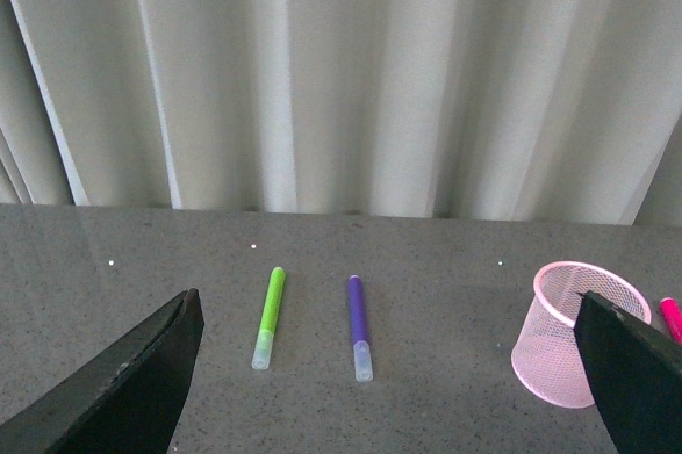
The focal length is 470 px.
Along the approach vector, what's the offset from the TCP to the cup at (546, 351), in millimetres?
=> Still 192 millimetres.
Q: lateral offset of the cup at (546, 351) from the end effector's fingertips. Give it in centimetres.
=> 15.9 centimetres to the right, approximately.
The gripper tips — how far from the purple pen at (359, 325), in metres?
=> Close to 0.373 metres.
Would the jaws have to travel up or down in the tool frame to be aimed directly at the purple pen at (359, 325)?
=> Move the gripper down.
